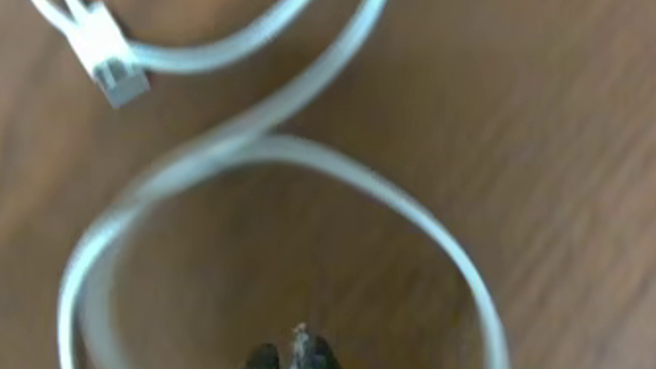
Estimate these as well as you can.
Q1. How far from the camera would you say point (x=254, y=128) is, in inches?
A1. About 6.4 in.

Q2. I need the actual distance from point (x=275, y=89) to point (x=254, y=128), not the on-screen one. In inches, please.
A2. About 0.5 in.

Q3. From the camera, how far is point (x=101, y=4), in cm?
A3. About 17.7 cm.

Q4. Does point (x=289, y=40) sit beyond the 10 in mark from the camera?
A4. No.

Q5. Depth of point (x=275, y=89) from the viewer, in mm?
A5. About 163 mm.

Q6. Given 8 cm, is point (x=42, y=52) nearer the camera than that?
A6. No.

